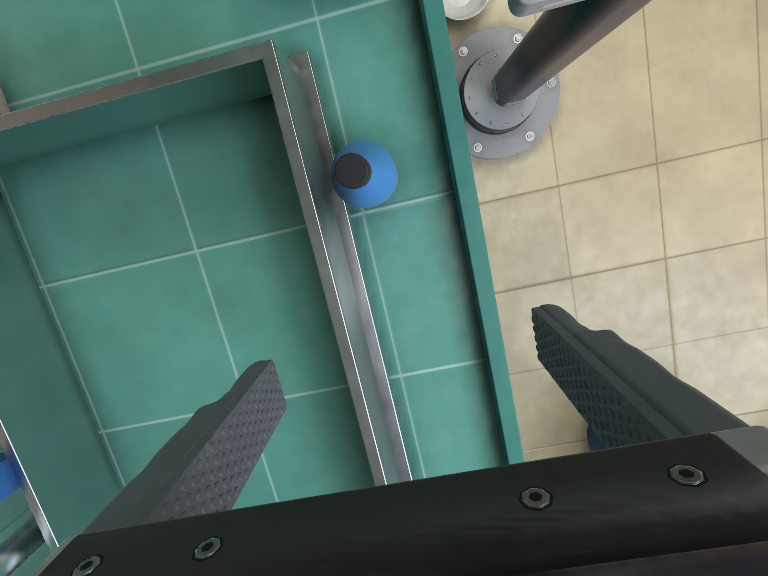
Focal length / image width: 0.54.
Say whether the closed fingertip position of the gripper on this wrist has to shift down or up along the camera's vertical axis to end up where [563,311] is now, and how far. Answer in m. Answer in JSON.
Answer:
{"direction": "up", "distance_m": 0.022}

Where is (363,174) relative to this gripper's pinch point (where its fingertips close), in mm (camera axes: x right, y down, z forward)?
(-25, -121, 157)

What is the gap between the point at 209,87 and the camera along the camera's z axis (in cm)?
42.8

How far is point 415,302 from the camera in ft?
1.796

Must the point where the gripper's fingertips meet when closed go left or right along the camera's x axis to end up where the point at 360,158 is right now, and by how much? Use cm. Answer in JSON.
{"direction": "left", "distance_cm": 2.7}

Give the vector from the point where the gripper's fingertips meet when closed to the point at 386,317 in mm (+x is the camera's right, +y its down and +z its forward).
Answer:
(-5, 8, 371)

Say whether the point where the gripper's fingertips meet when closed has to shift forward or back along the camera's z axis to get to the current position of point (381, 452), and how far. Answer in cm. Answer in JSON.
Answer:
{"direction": "forward", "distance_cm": 30.1}

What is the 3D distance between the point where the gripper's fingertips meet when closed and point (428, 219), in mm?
362

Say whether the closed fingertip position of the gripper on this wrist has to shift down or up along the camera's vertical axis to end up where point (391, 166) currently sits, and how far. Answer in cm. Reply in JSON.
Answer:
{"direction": "up", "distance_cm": 14.9}

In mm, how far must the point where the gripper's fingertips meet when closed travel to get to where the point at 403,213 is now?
361

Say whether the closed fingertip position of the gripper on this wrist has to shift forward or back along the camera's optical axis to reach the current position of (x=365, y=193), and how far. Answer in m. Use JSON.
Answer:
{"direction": "forward", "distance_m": 0.215}

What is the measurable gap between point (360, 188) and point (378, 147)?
5.5 cm

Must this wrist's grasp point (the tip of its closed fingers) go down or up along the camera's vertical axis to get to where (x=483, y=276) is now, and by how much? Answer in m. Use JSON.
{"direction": "up", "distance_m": 0.044}

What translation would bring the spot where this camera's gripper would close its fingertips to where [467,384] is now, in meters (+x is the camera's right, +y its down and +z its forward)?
(0.103, 0.098, 0.386)

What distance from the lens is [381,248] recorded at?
1.752ft

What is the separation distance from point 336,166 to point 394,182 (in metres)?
0.099

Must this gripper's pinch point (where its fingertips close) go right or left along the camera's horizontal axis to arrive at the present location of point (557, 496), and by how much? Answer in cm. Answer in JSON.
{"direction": "right", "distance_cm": 1.6}

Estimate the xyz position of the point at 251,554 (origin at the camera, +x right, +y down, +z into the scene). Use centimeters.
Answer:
(-2.0, 3.9, 6.3)

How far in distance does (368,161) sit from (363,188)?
0.94 inches

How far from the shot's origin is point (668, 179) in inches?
51.88
